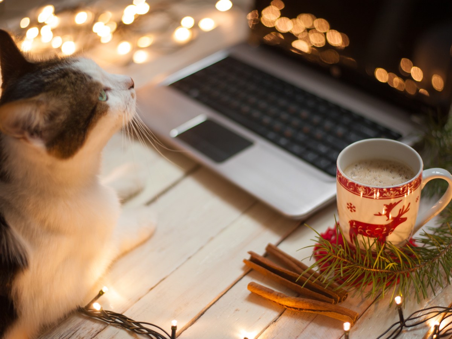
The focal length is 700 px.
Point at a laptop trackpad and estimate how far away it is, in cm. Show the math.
Position in the image: (214, 140)
Endpoints: (178, 134), (249, 146)
Size in the image = sqrt((249 - 178)^2 + (146 - 134)^2) = 72 px
Physical size: about 7.4 cm
Distance from the camera = focal length * physical size / size in the image = 700 * 7.4 / 72 = 71.9 cm
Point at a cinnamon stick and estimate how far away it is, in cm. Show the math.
Position in the image: (304, 304)
Endpoints: (248, 287), (357, 318)
Size in the image = sqrt((357 - 248)^2 + (318 - 287)^2) = 113 px
Physical size: about 9.4 cm
Distance from the camera = focal length * physical size / size in the image = 700 * 9.4 / 113 = 58.2 cm
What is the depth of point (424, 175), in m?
0.562
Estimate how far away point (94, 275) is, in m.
0.613
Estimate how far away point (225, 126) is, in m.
0.736
